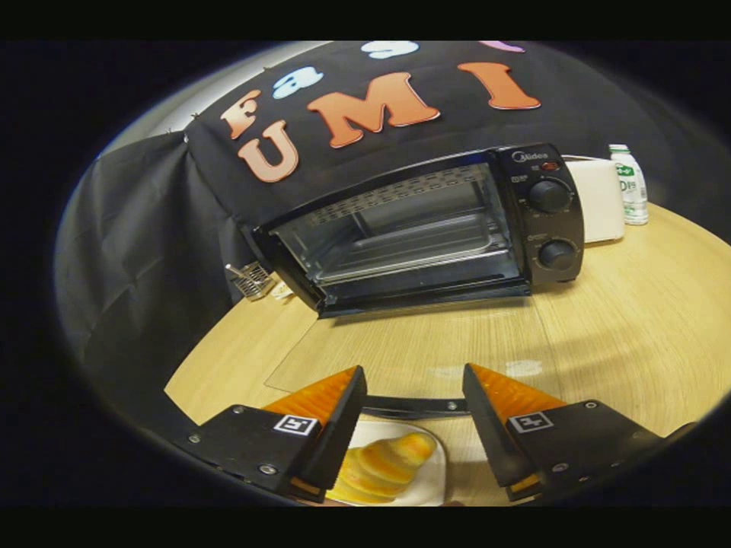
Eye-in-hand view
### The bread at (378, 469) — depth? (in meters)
0.124 meters

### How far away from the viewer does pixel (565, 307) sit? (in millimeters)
203 millimeters

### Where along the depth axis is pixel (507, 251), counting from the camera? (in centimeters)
23.5 centimeters

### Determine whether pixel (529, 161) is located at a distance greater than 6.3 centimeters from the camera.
yes

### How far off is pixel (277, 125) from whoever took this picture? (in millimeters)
743 millimeters

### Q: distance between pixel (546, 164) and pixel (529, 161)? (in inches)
0.6 inches

